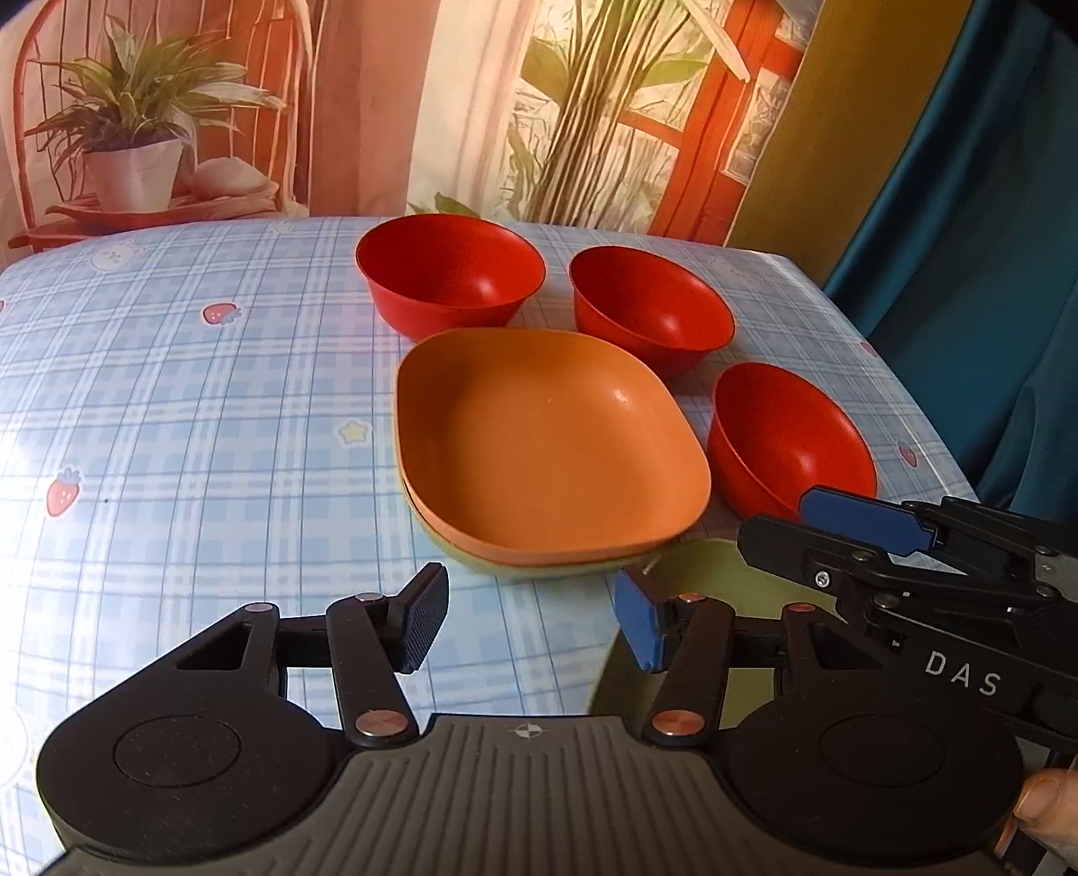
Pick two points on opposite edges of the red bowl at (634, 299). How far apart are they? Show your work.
True size ≈ 10.5 cm
Edges: (569, 264), (718, 348)
Apparent size = √((718 − 569)² + (348 − 264)²) = 171 px
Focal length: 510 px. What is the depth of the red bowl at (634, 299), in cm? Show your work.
Distance from the camera = focal length × true size ÷ apparent size = 510 × 10.5 ÷ 171 = 31.3 cm
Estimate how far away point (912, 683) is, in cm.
5.6
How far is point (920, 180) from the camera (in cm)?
44.5
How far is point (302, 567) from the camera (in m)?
0.189
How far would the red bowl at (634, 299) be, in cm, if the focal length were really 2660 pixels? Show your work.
Distance from the camera = focal length × true size ÷ apparent size = 2660 × 10.5 ÷ 171 = 163.3 cm
